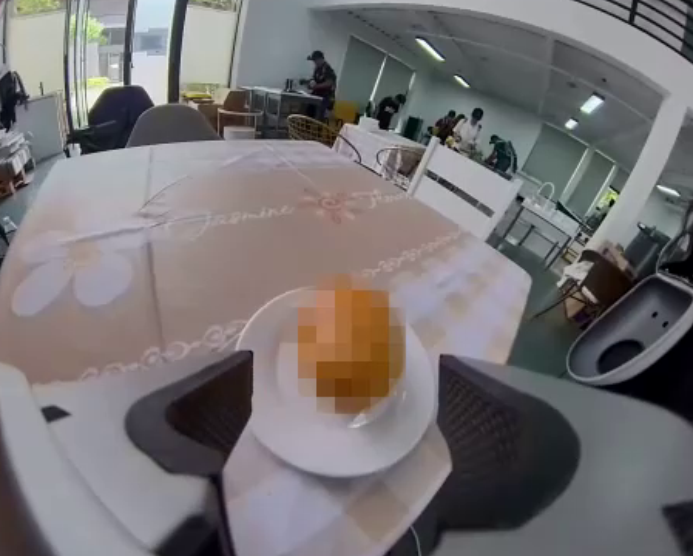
**Verify: the point at (423,82) has smaller depth from the camera than the plate at (292,447). Answer yes or no.**
No

**Determine the distance from the food at (352,346) to the point at (227,413). In cm, please. No need to be exact. Number only.**
7

**Which object has the greater depth, the point at (221,329) or the food at (352,346)?**
point at (221,329)

